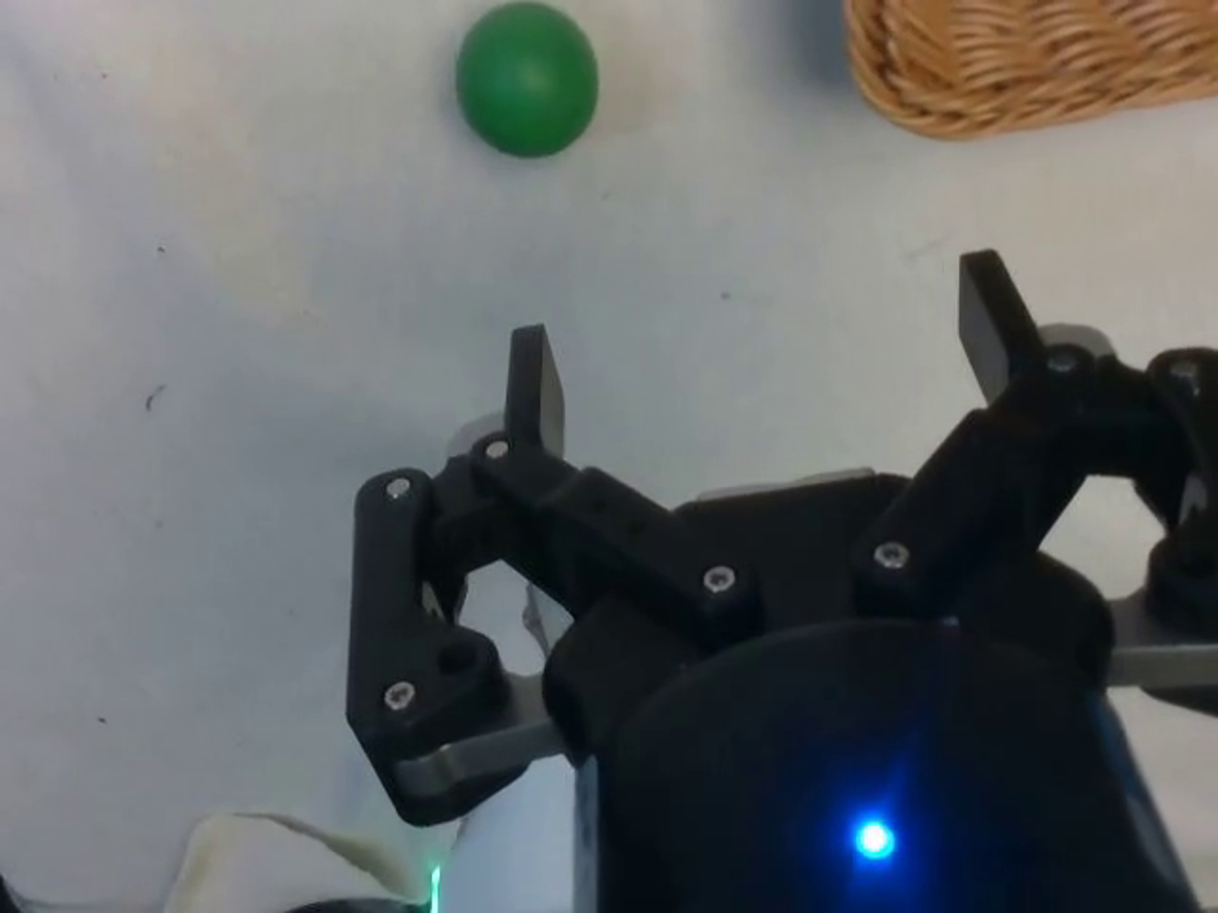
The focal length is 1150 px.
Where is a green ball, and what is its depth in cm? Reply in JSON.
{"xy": [528, 75], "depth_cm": 33.6}
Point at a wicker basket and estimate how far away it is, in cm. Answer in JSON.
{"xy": [1036, 67], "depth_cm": 32.2}
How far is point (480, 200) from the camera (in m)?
0.402
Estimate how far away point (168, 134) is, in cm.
38.4
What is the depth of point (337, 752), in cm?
60.1
